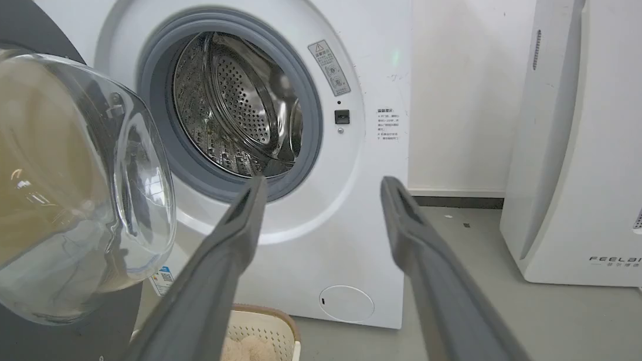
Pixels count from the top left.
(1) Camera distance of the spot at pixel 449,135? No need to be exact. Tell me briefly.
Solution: Roughly 89 centimetres from the viewpoint.
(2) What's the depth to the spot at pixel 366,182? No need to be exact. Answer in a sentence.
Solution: That's 46 centimetres.
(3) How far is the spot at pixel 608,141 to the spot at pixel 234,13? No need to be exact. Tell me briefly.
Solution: Looks like 66 centimetres.
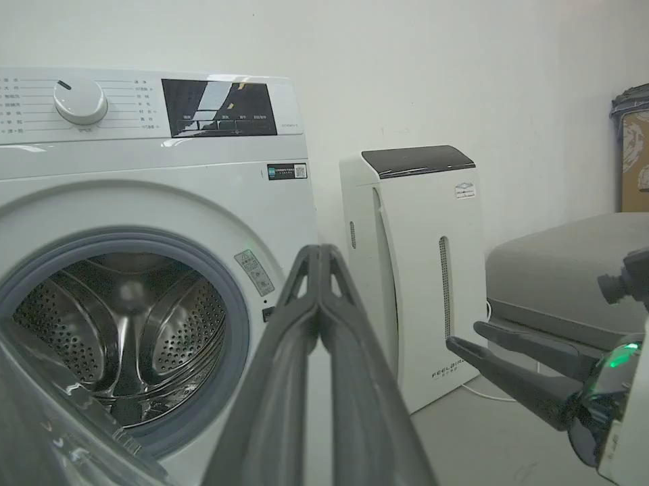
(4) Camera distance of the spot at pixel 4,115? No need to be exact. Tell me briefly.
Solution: Roughly 36 centimetres from the viewpoint.
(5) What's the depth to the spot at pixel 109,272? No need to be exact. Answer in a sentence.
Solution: That's 73 centimetres.
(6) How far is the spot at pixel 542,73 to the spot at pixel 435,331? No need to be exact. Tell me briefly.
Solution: Looks like 141 centimetres.
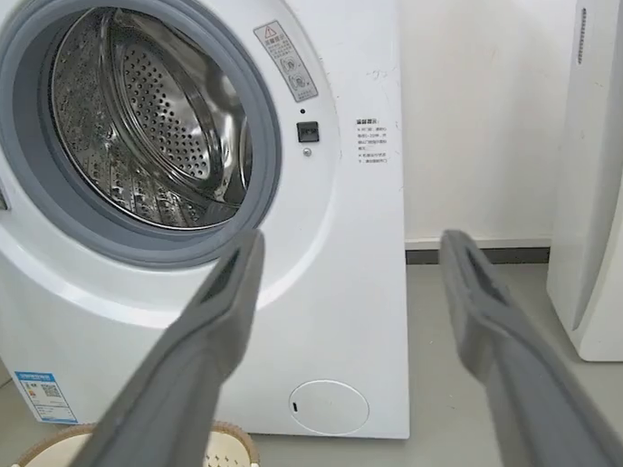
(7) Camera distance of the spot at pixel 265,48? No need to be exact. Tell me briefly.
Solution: Roughly 44 centimetres from the viewpoint.
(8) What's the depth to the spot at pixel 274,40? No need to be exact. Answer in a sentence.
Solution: That's 43 centimetres.
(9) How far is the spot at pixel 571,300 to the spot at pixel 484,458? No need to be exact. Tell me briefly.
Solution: Looks like 31 centimetres.
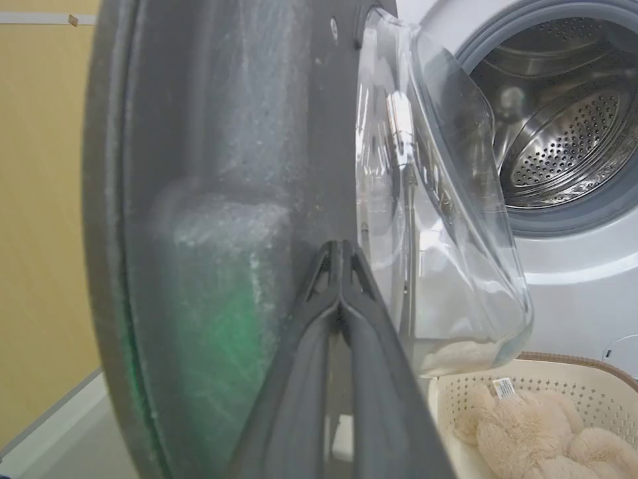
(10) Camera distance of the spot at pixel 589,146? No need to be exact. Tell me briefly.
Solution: Roughly 45 centimetres from the viewpoint.
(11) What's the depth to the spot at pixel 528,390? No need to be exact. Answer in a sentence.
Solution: That's 49 centimetres.
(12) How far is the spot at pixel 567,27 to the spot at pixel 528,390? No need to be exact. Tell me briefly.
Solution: Looks like 53 centimetres.
